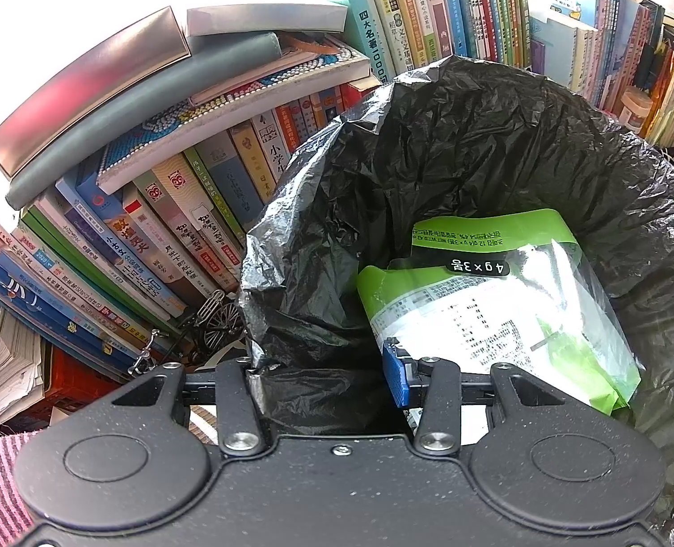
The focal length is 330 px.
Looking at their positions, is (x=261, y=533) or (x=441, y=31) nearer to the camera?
(x=261, y=533)

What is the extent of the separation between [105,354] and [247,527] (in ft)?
1.11

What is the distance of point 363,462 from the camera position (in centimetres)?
5.5

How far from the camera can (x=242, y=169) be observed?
256 millimetres

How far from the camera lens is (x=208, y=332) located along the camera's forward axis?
328 millimetres

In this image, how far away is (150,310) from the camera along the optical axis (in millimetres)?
305

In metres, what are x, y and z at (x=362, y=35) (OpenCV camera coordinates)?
(0.019, -0.186, 0.207)

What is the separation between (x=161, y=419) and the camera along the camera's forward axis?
0.203ft

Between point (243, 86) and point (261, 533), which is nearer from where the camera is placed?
point (261, 533)

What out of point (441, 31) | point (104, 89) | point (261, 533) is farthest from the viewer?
point (441, 31)

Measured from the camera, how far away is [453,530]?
3.6 centimetres

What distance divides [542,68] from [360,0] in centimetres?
30.6

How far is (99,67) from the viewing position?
0.15 m

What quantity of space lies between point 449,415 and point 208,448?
0.05m

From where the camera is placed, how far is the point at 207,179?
0.24m

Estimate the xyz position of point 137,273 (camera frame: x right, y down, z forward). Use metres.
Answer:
(-0.190, 0.001, 0.272)

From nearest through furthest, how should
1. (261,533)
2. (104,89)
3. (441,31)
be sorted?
(261,533)
(104,89)
(441,31)

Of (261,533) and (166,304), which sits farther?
(166,304)

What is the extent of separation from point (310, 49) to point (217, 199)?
5.67 inches

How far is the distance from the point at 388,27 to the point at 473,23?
4.61 inches

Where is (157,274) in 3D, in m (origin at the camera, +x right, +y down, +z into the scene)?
(-0.176, 0.002, 0.287)

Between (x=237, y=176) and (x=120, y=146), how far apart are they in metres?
0.10

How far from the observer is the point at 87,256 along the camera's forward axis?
0.23m
